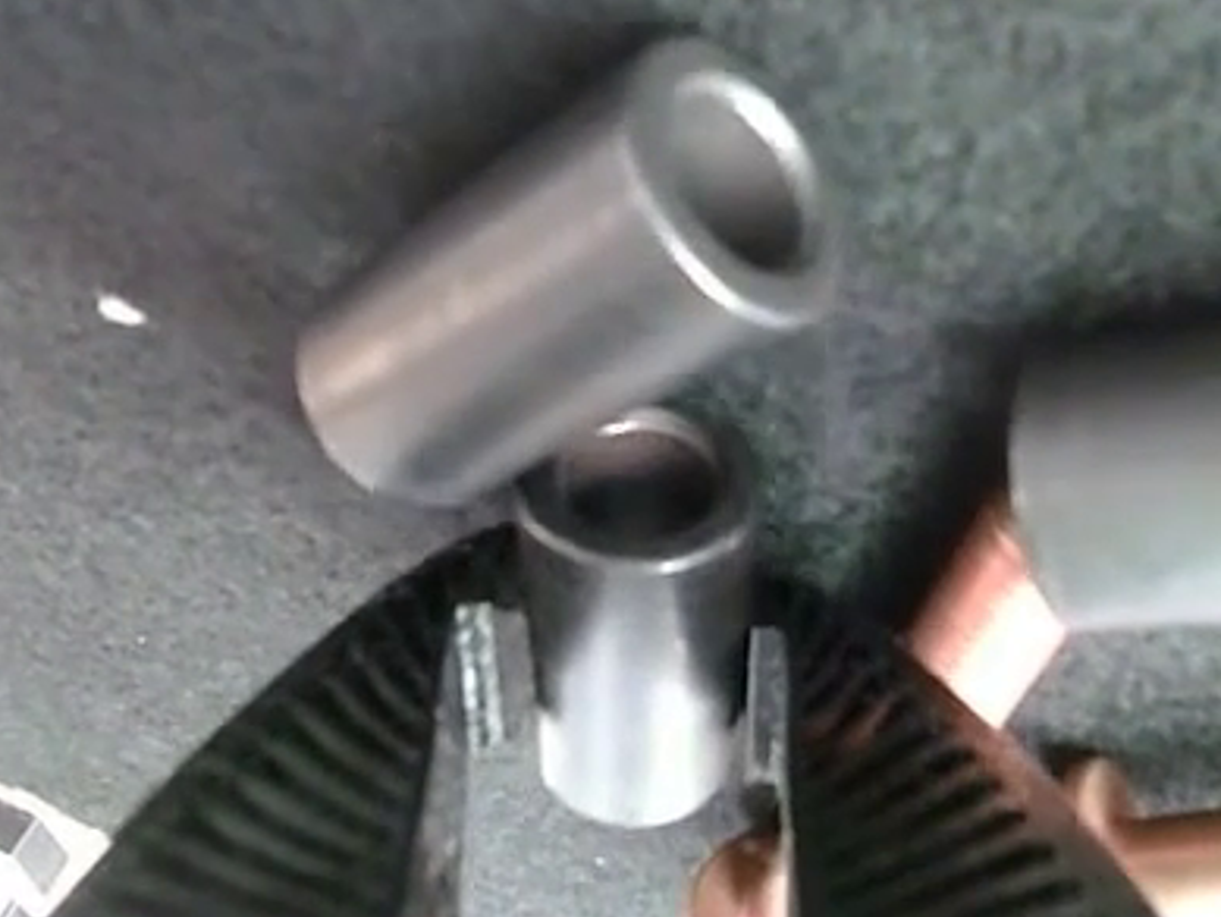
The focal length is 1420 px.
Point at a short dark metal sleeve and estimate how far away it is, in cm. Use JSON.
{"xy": [632, 563], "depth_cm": 10.6}
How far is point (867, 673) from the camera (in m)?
0.11
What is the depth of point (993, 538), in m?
0.12
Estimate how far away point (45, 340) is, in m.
0.14
